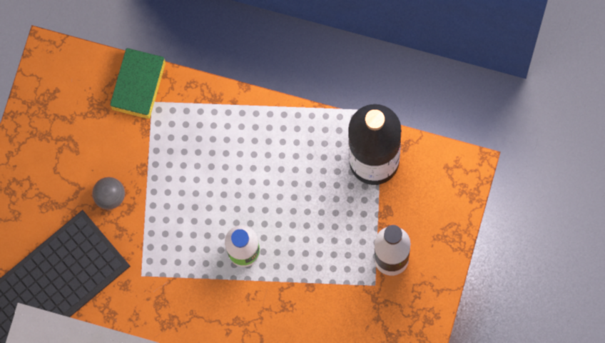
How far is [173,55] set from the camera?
184.67 inches

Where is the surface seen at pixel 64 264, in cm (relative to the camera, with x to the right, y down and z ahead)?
(-41.1, 16.0, 391.7)

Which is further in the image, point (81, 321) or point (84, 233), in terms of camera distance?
point (84, 233)

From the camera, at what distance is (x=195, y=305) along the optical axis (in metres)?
3.909

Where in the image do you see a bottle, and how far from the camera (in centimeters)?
[242, 246], 380.0 centimeters

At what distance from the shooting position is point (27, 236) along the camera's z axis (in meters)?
3.943

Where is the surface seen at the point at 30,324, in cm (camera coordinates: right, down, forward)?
(-40.3, 22.5, 335.5)

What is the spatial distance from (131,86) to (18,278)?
38.6cm

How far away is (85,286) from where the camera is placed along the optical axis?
3.907 m

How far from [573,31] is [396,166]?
92.6 centimetres

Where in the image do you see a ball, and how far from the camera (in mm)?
(108, 193), 3898 mm

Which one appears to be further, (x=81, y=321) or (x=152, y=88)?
(x=152, y=88)

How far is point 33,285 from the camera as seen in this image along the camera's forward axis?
12.819 ft

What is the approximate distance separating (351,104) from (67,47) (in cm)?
83.1

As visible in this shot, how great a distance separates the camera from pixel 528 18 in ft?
13.935

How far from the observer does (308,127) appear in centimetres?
396.9

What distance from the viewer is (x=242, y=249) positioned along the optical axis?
382.0 cm

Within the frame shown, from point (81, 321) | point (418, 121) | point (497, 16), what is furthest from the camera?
point (418, 121)

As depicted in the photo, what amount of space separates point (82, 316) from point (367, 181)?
545 millimetres
